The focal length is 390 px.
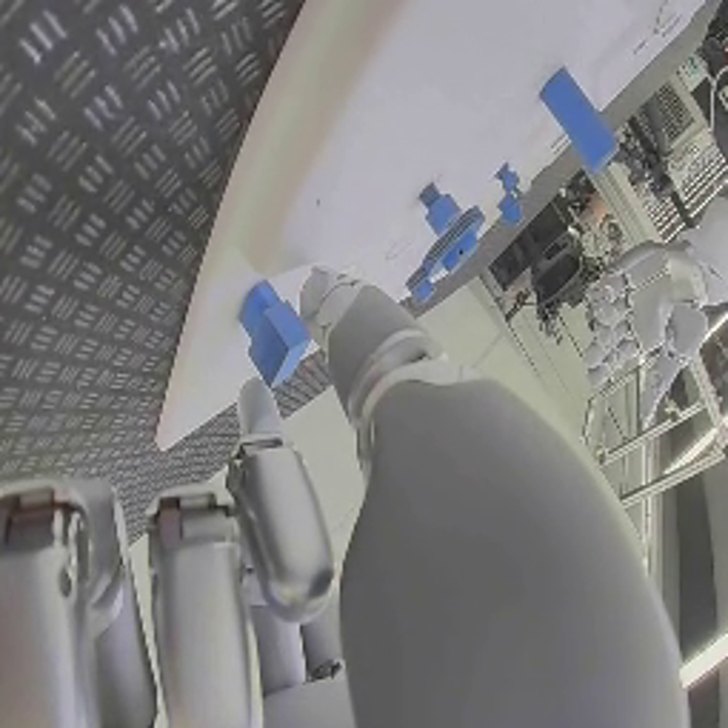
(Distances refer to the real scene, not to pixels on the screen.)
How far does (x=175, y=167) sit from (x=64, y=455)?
0.309 ft

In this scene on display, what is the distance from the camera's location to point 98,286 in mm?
83

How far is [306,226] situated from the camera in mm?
102

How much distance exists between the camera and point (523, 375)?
140.8 cm

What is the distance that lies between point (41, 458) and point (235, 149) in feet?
0.330

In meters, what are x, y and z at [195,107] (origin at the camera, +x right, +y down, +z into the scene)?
(-0.034, -0.044, 0.071)

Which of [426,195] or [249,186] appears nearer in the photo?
[249,186]

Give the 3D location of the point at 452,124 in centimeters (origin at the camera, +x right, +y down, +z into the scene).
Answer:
(2.8, -6.4, 11.8)

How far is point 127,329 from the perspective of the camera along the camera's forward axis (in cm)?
10.3

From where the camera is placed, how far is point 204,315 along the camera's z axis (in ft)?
0.396

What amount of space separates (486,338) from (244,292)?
139.1 centimetres

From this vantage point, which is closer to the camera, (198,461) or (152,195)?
(152,195)

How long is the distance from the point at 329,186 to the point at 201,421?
134 millimetres

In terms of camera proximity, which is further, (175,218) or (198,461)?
(198,461)

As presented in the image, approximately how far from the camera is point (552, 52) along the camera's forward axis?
0.118 metres

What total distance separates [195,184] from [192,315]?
0.142ft

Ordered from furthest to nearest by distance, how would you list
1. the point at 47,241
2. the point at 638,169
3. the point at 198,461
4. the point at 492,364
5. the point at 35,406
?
the point at 492,364
the point at 638,169
the point at 198,461
the point at 35,406
the point at 47,241

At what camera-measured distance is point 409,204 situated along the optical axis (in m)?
0.148

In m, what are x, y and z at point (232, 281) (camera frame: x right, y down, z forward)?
(-0.041, -0.022, 0.119)

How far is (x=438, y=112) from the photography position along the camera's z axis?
0.344 feet

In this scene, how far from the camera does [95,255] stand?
0.076m

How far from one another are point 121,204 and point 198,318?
50 mm

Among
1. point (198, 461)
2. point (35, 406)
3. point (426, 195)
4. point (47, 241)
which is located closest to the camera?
point (47, 241)
